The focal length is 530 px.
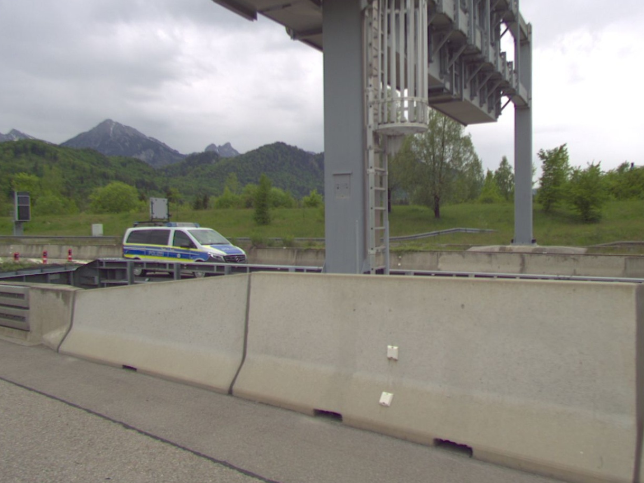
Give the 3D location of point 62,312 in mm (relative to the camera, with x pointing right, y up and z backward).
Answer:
(-3594, -954, -7678)

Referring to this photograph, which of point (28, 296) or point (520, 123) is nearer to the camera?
point (28, 296)

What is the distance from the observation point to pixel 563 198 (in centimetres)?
4858

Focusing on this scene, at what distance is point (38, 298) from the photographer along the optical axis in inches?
321

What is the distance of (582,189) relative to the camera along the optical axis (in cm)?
4464

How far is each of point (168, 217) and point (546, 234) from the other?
27757 millimetres

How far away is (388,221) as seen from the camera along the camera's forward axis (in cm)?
769

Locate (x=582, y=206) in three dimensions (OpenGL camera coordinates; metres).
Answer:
(23.52, 3.00, -45.77)

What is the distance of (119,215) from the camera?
73.5 m

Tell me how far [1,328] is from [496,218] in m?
45.2

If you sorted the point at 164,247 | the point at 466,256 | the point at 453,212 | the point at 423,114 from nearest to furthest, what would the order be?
the point at 423,114 < the point at 164,247 < the point at 466,256 < the point at 453,212

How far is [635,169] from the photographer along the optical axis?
55805 millimetres

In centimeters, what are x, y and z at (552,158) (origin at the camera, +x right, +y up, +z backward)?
(2180, 760, -4804)

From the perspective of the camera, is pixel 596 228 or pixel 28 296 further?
pixel 596 228

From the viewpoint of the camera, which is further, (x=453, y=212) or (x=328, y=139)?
(x=453, y=212)

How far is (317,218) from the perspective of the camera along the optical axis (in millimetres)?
56656

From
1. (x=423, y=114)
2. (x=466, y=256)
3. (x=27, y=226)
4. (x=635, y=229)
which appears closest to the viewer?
(x=423, y=114)

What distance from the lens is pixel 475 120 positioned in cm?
1816

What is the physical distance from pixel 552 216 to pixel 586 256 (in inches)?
1243

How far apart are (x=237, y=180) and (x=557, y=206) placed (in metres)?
47.0

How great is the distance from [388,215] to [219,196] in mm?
70856

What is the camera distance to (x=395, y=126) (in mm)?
7152

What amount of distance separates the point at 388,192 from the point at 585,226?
40210 mm
